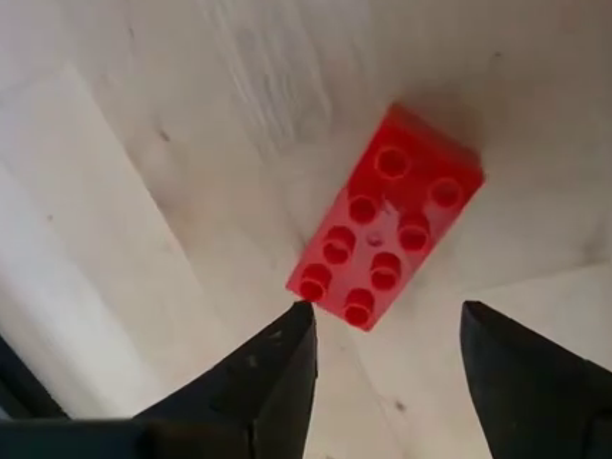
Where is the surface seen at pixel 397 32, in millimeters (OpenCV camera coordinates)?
(24, -52, 121)

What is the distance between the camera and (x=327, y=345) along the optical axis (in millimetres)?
177

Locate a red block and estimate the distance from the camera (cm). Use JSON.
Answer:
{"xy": [384, 217], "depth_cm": 12.6}

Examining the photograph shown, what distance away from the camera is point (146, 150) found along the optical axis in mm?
158

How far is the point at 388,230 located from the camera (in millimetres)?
127

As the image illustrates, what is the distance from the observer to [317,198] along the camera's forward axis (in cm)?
15.0

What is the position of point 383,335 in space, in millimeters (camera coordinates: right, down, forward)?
(29, 39, 169)

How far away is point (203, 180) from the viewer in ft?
0.516

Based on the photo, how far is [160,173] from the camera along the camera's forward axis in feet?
0.526

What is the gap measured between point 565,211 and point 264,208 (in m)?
0.094

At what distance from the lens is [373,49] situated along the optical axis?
12.5 centimetres

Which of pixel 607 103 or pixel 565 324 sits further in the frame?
pixel 565 324

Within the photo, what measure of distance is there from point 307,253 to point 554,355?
0.081m

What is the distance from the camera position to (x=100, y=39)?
14.4 cm

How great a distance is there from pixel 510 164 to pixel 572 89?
0.083ft

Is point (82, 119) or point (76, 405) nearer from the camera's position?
point (82, 119)

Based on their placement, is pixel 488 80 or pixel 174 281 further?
pixel 174 281
